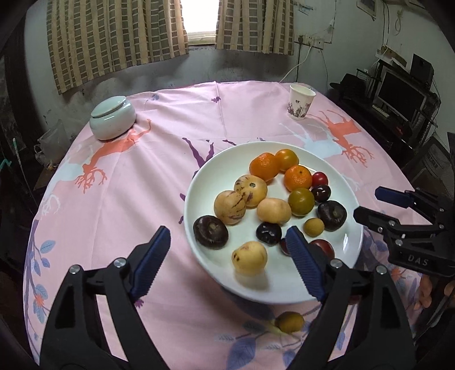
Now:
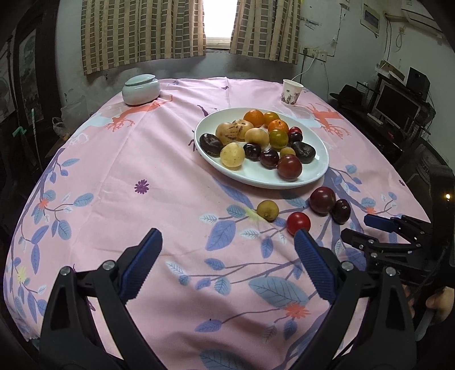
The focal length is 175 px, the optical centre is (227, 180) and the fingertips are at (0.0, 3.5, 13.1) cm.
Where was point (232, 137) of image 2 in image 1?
[240, 216]
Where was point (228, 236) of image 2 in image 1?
[248, 353]
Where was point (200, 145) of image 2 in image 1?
[196, 239]
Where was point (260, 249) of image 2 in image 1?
[282, 357]
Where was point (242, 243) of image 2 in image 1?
[264, 358]
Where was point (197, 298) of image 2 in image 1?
out of view
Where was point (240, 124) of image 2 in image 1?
[248, 188]
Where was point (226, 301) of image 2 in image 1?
out of view
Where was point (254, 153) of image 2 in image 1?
[273, 239]
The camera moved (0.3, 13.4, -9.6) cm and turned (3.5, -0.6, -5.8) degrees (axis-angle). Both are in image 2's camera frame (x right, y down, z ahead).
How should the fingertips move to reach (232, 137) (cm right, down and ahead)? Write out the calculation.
Same point in image 1: (240, 216)
Lens distortion: small
With the camera's turn undone = (240, 216) rotated by (-3.5, 0.6, 5.8) degrees = (238, 229)
Parallax in y = 229 - 137 = 92 px
Pixels from centre = 229 - 180 = 49 px
Depth = (focal length · move down - pixels from centre · move ahead) / parallax = (175 · 13.4 - 49 · (-9.6)) / 92 = (2345 - (-470.4)) / 92 = 2815.4 / 92 = 30.6 cm
Right of the camera = (x - centre x) · depth / focal length = (232 - 227) · 30.6 / 175 = 0.9 cm
Down from the camera = (y - centre y) · depth / focal length = (137 - 180) · 30.6 / 175 = -7.5 cm
Offset = (right, down, depth) - fingertips = (0.9, -7.5, 30.6) - (0.0, 3.5, 13.1) = (0.9, -11.0, 17.5) cm
Between the fingers? no
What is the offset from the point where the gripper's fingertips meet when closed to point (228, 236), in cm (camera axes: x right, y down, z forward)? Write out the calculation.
Same point in image 1: (248, 353)
Lens distortion: too large to triangulate
Depth by eye ≈ 20.4 cm
Right of the camera ≈ 0.1 cm
Down from the camera ≈ 6.7 cm
Offset = (right, down, depth) - fingertips = (0.1, 6.7, 20.4) - (0.0, 3.5, 13.1) = (0.1, 3.2, 7.3) cm
Between the fingers? no
